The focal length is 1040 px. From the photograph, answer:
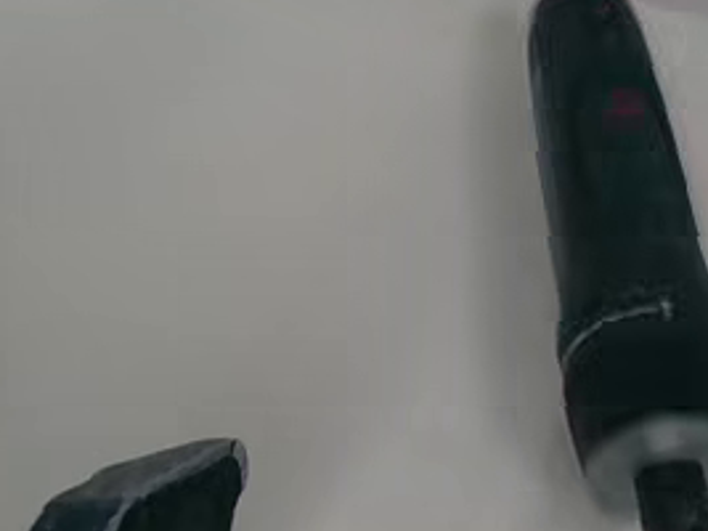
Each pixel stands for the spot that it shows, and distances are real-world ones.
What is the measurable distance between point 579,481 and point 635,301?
0.041 metres

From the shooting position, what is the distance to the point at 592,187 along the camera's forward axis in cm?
22.9

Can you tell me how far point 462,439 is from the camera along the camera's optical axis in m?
0.218

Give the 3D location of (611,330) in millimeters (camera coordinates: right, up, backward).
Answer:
(49, -12, -193)

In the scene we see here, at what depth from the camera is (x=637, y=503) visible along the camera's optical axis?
0.586ft

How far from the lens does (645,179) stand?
0.746 feet

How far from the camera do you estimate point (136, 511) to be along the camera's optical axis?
0.257 feet

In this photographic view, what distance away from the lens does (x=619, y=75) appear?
0.861ft

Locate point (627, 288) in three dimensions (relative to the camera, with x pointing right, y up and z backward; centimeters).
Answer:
(5.4, -0.4, -20.0)

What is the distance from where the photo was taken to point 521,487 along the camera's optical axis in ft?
0.687

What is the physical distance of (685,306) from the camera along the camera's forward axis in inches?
7.64

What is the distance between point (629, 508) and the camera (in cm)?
18.4

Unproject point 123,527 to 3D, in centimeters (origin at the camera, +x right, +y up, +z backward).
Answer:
(-1.6, -1.9, -7.6)
